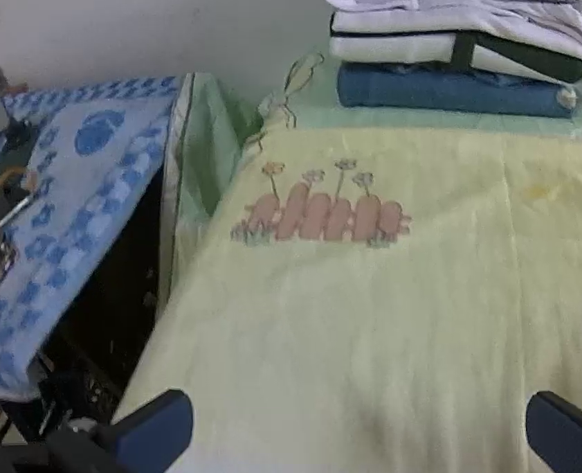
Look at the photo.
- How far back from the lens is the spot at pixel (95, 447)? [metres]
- 0.086 m.
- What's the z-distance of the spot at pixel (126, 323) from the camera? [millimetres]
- The depth is 606 mm.
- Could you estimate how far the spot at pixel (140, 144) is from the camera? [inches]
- Maybe 21.5 in.
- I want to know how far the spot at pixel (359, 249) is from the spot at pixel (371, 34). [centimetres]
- ~19.7 cm
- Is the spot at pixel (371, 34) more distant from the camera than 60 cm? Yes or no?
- No.
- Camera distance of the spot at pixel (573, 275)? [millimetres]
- Estimated at 307 mm.
